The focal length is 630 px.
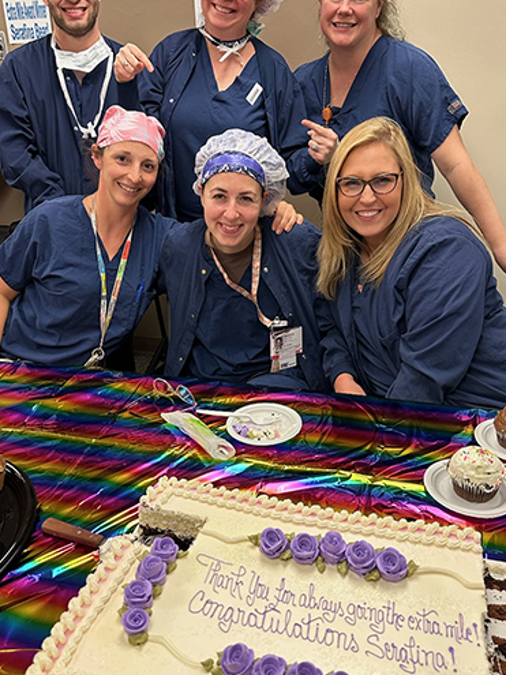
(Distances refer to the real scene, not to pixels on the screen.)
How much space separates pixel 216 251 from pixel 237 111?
0.67 meters

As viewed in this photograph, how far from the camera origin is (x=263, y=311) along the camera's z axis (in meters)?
2.11

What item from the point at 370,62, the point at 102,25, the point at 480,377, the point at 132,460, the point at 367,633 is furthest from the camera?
the point at 102,25

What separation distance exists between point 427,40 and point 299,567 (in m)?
2.58

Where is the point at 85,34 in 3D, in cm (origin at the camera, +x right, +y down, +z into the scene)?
(-67, -121, 252)

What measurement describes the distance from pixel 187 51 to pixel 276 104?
39 centimetres

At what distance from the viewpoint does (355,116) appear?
7.87ft

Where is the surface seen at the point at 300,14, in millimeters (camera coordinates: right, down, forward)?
(241, -1638, 3208)

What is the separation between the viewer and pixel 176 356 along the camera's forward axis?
7.03ft

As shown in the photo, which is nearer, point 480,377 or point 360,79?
point 480,377

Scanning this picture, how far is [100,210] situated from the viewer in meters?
2.11

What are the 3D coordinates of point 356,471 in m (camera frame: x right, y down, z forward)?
(0.22, 0.29, 1.36)

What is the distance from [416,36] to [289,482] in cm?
233

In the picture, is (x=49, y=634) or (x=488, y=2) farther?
(x=488, y=2)

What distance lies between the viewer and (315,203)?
350cm

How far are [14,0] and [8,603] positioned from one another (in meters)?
3.57

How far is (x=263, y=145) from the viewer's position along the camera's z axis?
1966mm

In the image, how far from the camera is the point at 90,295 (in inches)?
83.7

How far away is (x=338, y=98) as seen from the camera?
8.08 feet

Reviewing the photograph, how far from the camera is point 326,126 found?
2.49 m

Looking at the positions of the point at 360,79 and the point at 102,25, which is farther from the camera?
the point at 102,25

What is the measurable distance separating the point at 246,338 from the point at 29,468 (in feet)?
3.06

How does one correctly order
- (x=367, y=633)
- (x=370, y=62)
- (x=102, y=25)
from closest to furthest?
(x=367, y=633)
(x=370, y=62)
(x=102, y=25)
